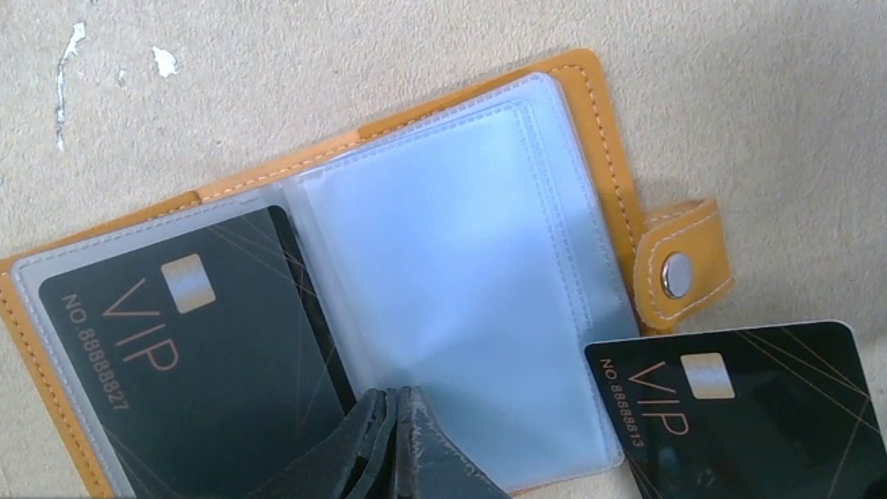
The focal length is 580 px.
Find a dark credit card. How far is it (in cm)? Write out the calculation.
Position in the image: (188, 321)
Edge pixels: (92, 406), (324, 320)
Size in pixels = √((324 − 92)² + (406 − 320)²) = 247 px
Physical size ≈ 6.3 cm
Depth = focal length × physical size ÷ size in pixels = 580 × 6.3 ÷ 247 = 14.8 cm
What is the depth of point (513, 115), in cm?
13.3
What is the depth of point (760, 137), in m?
0.142
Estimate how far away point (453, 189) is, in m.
0.138
